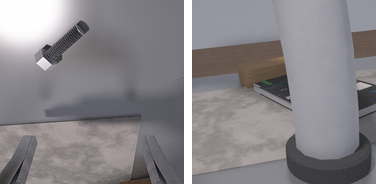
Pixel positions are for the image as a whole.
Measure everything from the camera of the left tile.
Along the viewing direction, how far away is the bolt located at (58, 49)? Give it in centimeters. 10 cm
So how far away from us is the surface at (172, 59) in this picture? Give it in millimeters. 114 mm
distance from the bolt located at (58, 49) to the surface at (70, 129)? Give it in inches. 3 in
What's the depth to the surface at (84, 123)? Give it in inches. 6 in
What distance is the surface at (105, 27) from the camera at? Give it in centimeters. 10 cm
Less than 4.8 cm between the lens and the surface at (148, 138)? no
